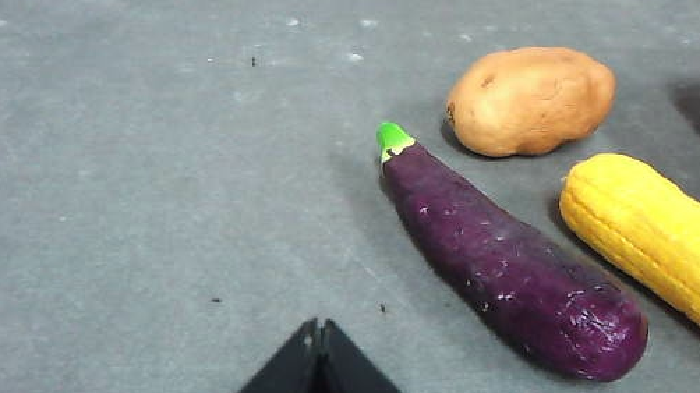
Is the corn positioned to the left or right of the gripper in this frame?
Right.
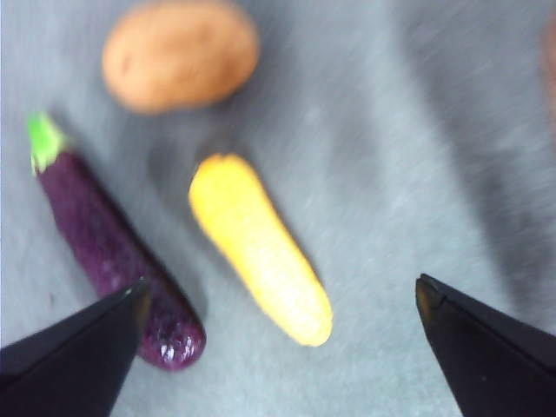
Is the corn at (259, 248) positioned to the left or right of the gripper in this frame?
Left.
